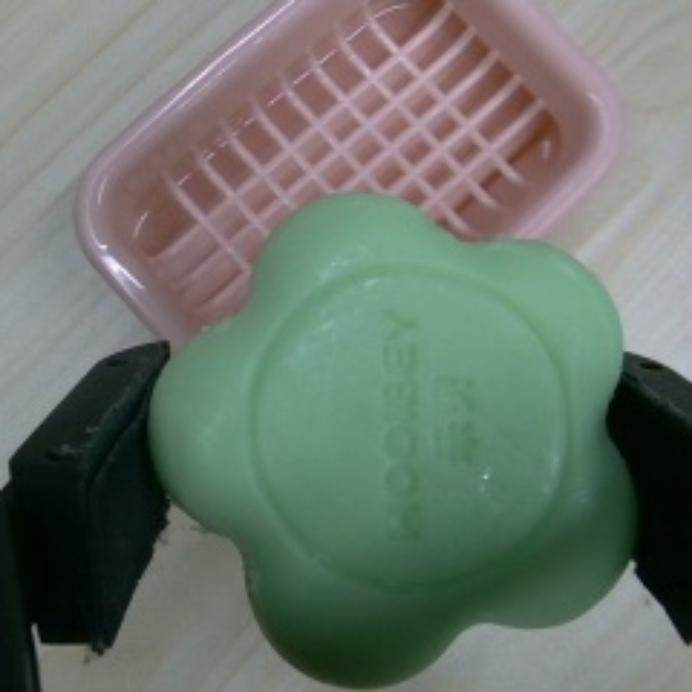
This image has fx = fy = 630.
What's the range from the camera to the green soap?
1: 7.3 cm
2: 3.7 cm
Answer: 1
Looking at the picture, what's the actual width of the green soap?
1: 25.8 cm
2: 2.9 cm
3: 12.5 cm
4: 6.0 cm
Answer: 4
